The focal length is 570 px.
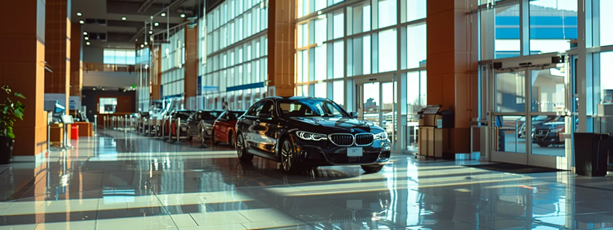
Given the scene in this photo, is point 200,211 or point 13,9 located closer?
point 200,211

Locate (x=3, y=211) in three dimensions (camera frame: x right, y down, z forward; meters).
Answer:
(-3.16, 1.01, 5.91)

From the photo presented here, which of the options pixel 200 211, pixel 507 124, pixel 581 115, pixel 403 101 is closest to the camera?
pixel 200 211

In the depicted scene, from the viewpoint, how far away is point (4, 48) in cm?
1170

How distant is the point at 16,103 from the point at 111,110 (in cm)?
5701

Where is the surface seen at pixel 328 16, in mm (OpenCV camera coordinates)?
(800, -3511, 20172)

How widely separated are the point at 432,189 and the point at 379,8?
10.4m

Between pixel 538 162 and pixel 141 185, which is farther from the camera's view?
pixel 538 162

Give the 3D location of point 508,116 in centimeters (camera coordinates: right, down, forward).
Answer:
(437, 3, 1222)

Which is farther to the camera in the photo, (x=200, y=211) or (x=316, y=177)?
(x=316, y=177)

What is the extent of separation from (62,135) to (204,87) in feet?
40.1

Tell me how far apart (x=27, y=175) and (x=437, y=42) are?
9.27 m

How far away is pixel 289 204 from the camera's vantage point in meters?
6.39

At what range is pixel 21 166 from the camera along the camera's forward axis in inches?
430

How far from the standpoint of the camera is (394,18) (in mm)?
16547

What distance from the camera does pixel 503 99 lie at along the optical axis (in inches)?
491

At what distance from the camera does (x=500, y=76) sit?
1265cm

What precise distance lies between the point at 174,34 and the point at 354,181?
124 feet

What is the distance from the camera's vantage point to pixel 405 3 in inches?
625

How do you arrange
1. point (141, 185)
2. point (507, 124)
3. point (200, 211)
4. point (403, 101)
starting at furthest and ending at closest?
point (403, 101)
point (507, 124)
point (141, 185)
point (200, 211)

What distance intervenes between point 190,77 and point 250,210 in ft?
107

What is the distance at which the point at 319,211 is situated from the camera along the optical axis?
5961 mm

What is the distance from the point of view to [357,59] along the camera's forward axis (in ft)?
60.6
